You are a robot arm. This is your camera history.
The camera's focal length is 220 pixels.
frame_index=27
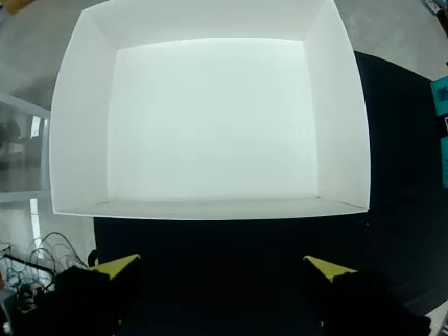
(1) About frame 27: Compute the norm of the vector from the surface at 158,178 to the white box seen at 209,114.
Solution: approx 0.133 m
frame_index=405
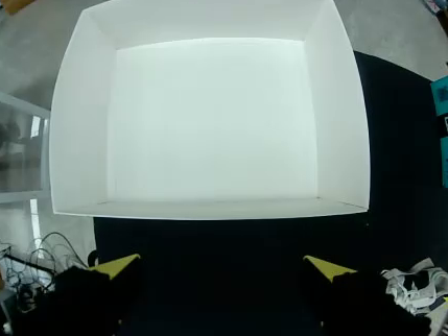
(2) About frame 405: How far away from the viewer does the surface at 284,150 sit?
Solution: About 0.352 m.
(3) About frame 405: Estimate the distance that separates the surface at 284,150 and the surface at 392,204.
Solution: They're about 0.270 m apart.
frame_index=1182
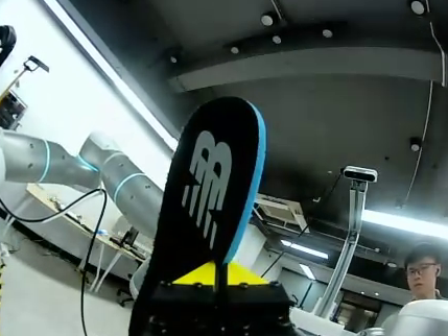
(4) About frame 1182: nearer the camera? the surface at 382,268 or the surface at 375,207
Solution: The surface at 375,207 is nearer.
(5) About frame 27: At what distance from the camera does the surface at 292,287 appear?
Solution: I'd say 0.344 m.
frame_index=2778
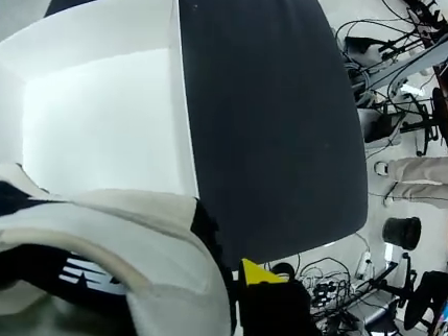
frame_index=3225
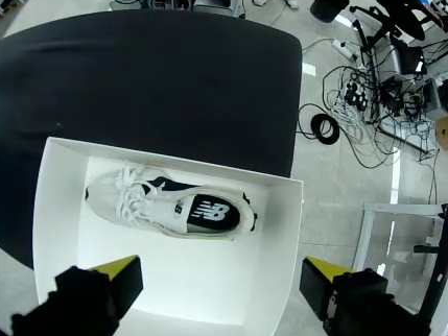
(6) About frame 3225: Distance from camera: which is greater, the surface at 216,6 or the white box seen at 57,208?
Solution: That would be the surface at 216,6.
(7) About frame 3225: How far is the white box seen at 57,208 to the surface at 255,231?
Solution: That's roughly 0.360 m.
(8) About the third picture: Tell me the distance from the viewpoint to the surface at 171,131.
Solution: Somewhere near 3.269 m.
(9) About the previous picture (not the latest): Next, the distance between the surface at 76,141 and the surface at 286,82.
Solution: Best guess: 0.392 m.
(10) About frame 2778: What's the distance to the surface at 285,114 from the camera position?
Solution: Approximately 0.389 m.
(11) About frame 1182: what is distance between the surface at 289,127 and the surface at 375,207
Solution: roughly 2.100 m
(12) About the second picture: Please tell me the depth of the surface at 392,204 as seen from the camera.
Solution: Depth: 0.352 m.
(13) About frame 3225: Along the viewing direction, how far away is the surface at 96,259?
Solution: Approximately 0.359 m.
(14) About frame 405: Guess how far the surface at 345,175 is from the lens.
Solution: The surface at 345,175 sits about 0.263 m away.
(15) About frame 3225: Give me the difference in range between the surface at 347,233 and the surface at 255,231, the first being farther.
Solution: My estimate is 0.803 m.
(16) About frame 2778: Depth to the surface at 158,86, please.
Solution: Looks like 0.334 m.
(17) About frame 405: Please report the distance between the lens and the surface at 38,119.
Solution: 1.066 m.
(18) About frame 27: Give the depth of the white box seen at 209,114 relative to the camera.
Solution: The depth is 0.353 m.
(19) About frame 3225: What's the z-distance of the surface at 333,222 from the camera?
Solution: It's 1.196 m away.
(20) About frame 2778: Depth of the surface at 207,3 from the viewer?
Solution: The surface at 207,3 sits about 0.374 m away.
